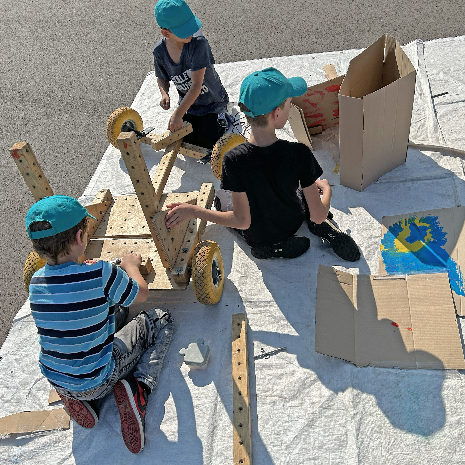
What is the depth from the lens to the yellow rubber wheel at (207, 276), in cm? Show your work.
Edge pixels: (207, 240), (207, 304)
Real span parallel to the image plane: about 35.8 cm
Span in the image = 304 - 240 = 64 px
Focal length: about 410 px
Distance from the camera = focal length * real span / span in the image = 410 * 35.8 / 64 = 229.3 cm
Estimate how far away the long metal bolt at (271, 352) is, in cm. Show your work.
Edge pixels: (253, 356), (285, 347)
Real span parallel to the image plane: about 18.0 cm
Span in the image = sqrt((285 - 253)^2 + (356 - 347)^2) = 33 px
Distance from the camera = focal length * real span / span in the image = 410 * 18.0 / 33 = 223.6 cm
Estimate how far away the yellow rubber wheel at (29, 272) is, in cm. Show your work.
Edge pixels: (45, 259), (26, 291)
Real span parallel to the image plane: about 22.3 cm
Span in the image = sqrt((45 - 26)^2 + (291 - 259)^2) = 37 px
Distance from the camera = focal length * real span / span in the image = 410 * 22.3 / 37 = 247.1 cm
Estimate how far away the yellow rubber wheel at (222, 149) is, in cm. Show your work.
Edge pixels: (241, 134), (214, 175)
Real span parallel to the image plane: about 34.2 cm
Span in the image = sqrt((241 - 214)^2 + (175 - 134)^2) = 49 px
Distance from the camera = focal length * real span / span in the image = 410 * 34.2 / 49 = 286.2 cm
